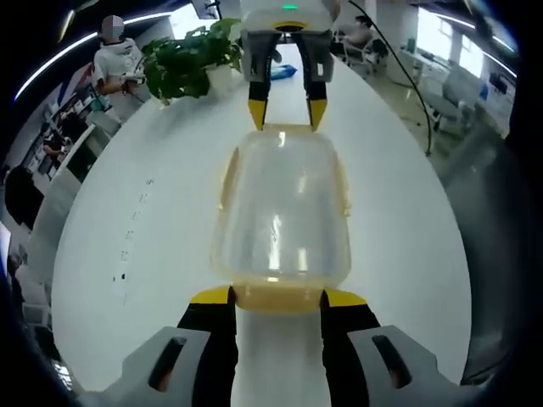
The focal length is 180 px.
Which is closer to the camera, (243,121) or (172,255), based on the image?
(172,255)

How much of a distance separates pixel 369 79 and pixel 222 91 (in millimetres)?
3161

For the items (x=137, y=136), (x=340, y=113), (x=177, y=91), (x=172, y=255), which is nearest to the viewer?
(x=172, y=255)

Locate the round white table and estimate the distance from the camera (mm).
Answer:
(127, 246), 243 mm

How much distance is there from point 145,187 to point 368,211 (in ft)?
1.412

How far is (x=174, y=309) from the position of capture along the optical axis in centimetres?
18.5

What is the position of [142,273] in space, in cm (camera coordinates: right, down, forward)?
(-21.7, 11.4, 21.4)

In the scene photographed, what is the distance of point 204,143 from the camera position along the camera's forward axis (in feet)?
1.193

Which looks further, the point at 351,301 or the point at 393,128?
the point at 393,128

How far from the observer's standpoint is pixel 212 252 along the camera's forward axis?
213mm

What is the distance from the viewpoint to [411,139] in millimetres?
310

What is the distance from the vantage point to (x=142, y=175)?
34.5cm

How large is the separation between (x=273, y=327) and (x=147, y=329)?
0.196 metres

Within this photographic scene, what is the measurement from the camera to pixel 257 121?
204 mm

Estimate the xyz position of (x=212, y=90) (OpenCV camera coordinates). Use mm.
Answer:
(-196, -342, 443)

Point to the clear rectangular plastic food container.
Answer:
[282,212]

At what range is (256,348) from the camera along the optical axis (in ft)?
0.507

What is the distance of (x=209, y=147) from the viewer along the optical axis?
35.3 cm

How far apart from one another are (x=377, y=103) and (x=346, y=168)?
312mm
